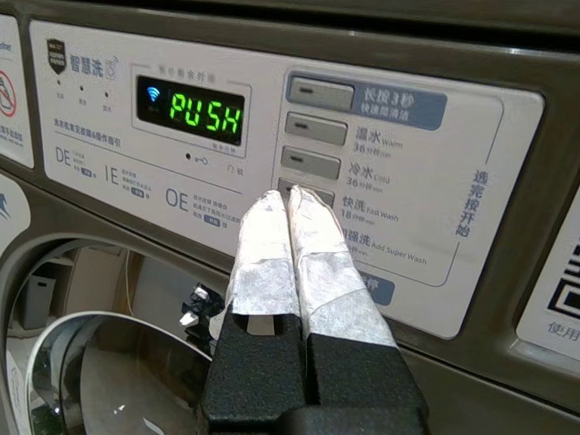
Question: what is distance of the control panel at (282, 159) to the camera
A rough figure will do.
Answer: Looks like 20 cm.

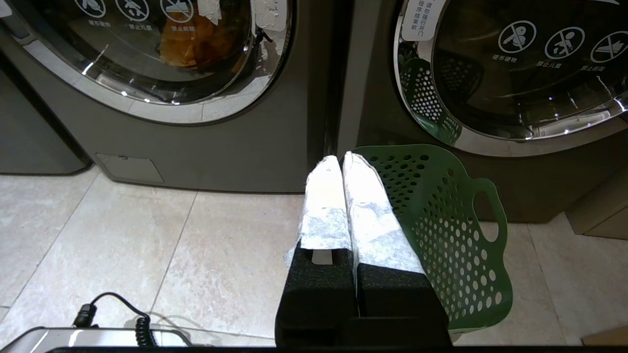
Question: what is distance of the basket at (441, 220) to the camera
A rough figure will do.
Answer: Looks like 77 cm.

